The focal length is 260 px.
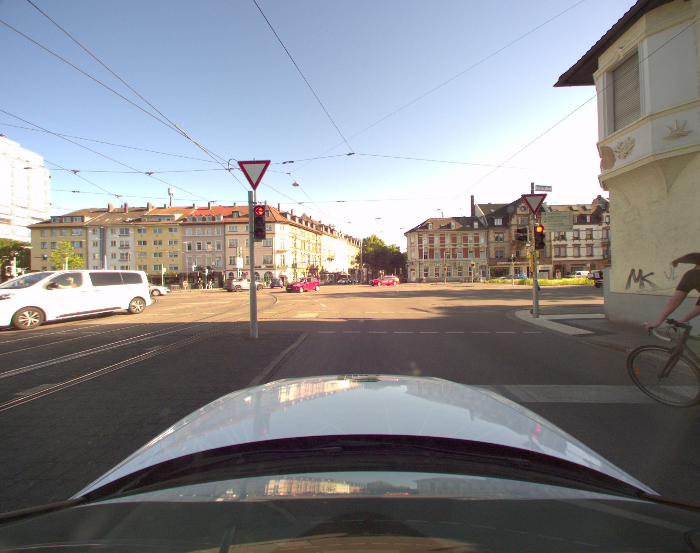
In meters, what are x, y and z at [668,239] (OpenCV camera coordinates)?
(7.36, -0.83, 6.15)

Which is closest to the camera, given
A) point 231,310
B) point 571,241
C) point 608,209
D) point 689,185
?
point 689,185

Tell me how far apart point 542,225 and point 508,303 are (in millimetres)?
5447

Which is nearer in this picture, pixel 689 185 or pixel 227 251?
pixel 689 185

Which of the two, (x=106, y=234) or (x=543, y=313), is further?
(x=106, y=234)

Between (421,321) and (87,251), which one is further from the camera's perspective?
(87,251)

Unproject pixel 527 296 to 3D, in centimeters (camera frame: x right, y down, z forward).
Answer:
(1095, 137, 1662)

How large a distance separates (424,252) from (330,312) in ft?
166

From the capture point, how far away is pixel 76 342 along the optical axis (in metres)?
6.01

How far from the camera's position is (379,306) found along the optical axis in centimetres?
1252

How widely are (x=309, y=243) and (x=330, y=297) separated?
53491 millimetres

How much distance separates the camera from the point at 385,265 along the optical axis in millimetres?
75479

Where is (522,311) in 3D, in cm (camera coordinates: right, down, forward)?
(667, 142, 1043)

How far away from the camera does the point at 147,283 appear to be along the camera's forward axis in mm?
11735

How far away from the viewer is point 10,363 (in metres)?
4.61

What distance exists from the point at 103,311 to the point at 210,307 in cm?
428

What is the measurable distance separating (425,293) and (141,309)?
16.9 m

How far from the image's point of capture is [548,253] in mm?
57079

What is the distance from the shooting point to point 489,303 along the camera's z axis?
1322 centimetres

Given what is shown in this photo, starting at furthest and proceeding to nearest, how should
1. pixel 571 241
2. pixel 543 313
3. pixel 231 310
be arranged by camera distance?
pixel 571 241 > pixel 231 310 > pixel 543 313

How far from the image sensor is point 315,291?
85.4 feet

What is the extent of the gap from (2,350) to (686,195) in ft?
49.6

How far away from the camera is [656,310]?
2.94m
